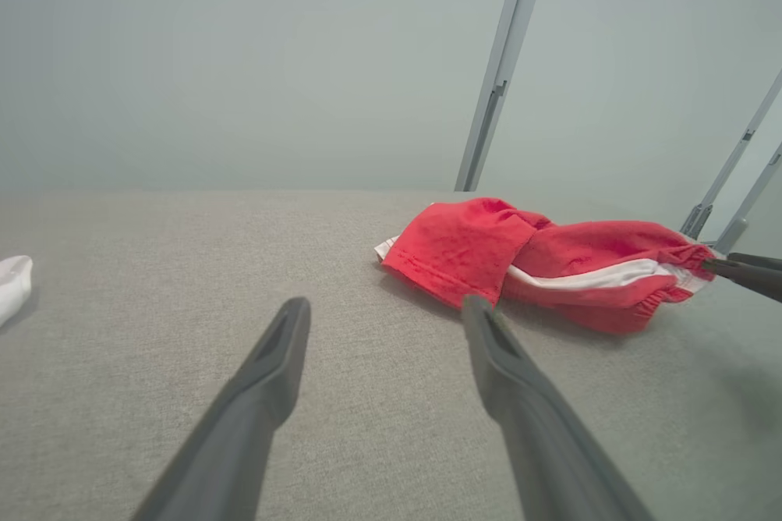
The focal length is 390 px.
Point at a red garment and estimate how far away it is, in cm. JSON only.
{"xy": [595, 269], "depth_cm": 28.0}
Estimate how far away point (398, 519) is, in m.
0.179
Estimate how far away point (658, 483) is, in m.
0.224
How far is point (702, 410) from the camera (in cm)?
27.3
